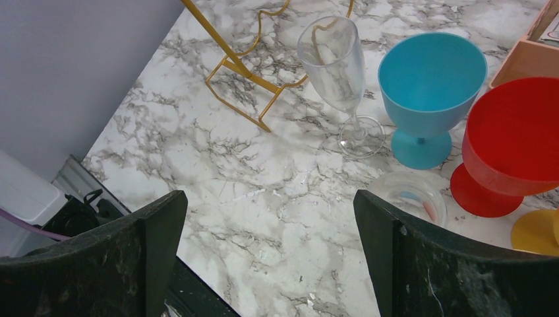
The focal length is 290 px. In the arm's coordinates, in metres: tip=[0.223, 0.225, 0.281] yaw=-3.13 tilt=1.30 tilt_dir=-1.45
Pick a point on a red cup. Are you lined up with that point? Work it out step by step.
Red cup: at (529, 156)
Going straight down, the gripper lands at: (354, 249)
Error right in the image: about 0.181 m
Error up in the image: about 0.062 m
Image right, in the arm's axes = (cos(yaw), sin(yaw)) = (cos(-3.13), sin(-3.13)) = (-1.000, -0.012)
Image up, in the arm's axes = (-sin(yaw), cos(yaw)) = (0.012, -1.000)
Move = error right * image right + error up * image up = 0.181 * (-1.000, -0.012) + 0.062 * (0.012, -1.000) = (-0.180, -0.064) m
New position = tip + move = (0.223, 0.225) + (-0.180, -0.064) = (0.043, 0.161) m
Distance to move = sqrt((-0.180)^2 + (-0.064)^2) = 0.191 m
Lined up (within 0.02 m)? 0.191 >= 0.02, so no
